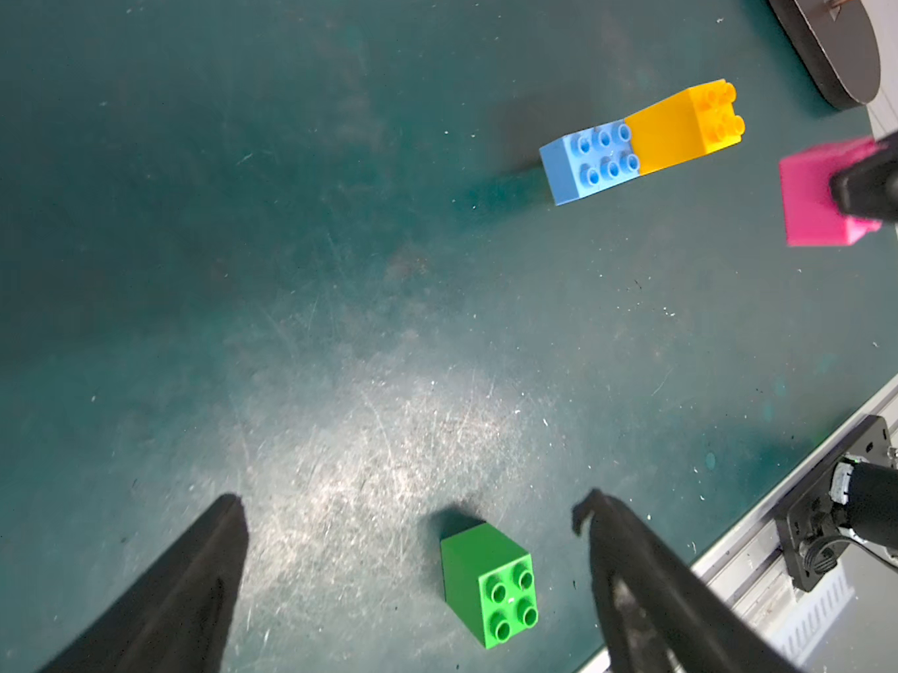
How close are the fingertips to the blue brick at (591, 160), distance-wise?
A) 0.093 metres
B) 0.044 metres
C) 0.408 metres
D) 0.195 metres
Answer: D
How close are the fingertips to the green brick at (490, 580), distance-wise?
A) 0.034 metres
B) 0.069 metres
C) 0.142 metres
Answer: C
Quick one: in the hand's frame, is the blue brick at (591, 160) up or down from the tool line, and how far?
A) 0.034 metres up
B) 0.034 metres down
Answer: A
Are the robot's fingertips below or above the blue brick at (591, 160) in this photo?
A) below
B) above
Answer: A
